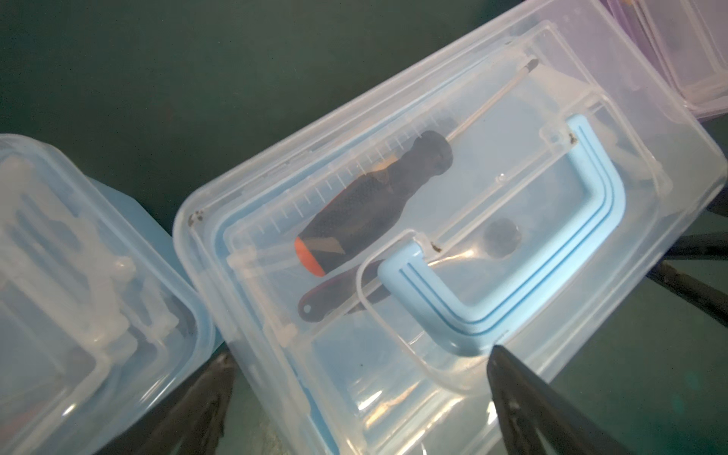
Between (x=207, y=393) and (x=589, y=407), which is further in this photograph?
(x=589, y=407)

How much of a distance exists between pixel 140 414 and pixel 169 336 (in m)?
0.030

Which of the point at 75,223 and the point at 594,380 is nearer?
the point at 75,223

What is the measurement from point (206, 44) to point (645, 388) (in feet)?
1.645

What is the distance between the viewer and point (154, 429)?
61 mm

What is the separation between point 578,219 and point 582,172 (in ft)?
0.102

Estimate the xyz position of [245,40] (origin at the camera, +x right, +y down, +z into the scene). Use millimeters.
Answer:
(-109, -161, 240)

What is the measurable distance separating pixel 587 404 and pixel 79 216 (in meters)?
0.384

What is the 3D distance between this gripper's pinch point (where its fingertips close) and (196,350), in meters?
0.094

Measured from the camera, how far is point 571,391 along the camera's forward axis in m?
0.224

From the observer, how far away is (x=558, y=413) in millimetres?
65

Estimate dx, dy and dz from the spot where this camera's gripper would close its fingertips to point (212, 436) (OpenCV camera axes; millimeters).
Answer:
(-48, 14, -13)

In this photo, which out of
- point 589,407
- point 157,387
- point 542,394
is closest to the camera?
point 542,394

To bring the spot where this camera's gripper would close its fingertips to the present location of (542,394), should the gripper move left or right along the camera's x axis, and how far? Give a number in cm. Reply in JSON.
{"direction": "right", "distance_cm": 5.0}

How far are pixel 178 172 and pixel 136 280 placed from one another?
11.6 centimetres

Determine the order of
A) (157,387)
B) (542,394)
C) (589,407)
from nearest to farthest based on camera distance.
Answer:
(542,394) → (157,387) → (589,407)

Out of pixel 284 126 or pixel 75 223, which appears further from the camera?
pixel 284 126

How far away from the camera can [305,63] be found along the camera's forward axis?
24.4 centimetres

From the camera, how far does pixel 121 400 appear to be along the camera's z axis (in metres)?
0.108

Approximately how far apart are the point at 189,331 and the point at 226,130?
16.0 cm

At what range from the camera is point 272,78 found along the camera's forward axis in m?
0.237

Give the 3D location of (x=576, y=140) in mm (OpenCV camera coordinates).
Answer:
(122, -44, 145)

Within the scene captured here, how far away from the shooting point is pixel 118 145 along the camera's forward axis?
0.684ft

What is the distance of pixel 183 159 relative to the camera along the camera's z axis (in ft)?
0.701

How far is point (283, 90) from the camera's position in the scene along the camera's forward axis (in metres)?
0.237

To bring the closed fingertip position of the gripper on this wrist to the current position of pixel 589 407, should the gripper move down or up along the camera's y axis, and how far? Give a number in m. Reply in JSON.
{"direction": "down", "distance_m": 0.102}

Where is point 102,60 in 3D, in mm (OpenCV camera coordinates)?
(-223, -131, 219)
